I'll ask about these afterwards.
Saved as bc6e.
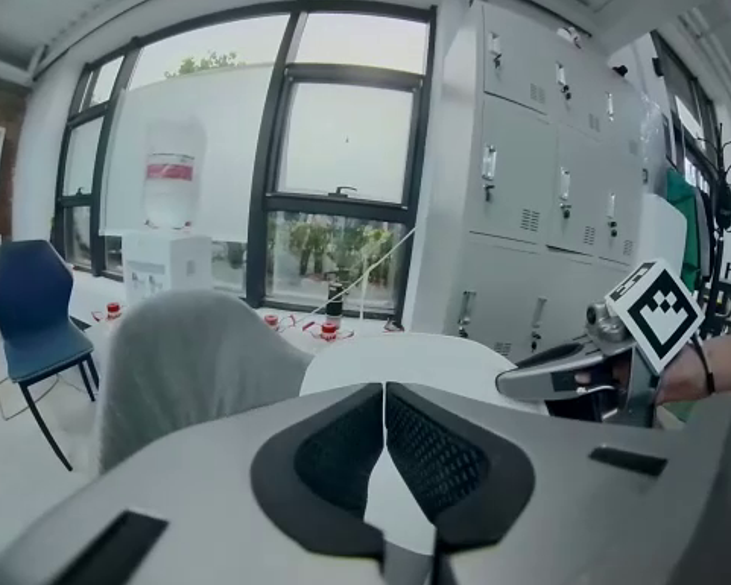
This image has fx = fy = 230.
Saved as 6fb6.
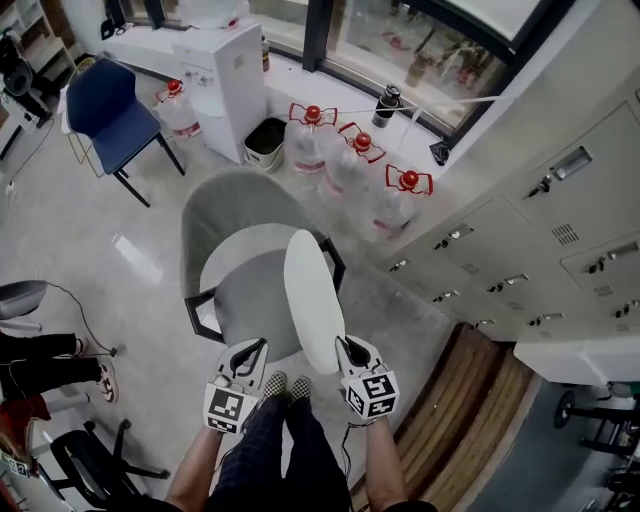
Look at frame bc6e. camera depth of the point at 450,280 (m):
0.694
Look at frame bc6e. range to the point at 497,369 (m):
0.221
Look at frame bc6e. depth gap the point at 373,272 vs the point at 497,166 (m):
0.920
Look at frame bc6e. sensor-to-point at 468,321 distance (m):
0.708
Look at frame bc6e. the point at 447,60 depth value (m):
0.757
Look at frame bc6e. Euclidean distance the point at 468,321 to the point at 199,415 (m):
0.753
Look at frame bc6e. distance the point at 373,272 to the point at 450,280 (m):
0.837
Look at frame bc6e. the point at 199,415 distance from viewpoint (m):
0.380
